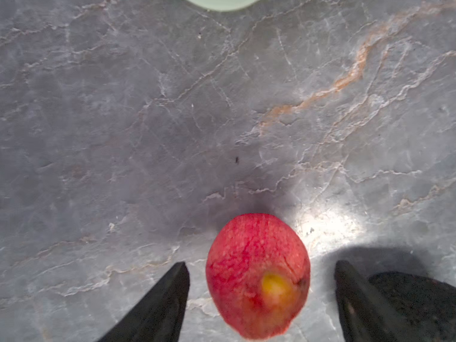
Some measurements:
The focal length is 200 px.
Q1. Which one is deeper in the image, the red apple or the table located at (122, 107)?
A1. the table

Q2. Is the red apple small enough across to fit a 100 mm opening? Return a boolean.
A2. true

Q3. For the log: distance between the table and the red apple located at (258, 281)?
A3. 124 mm

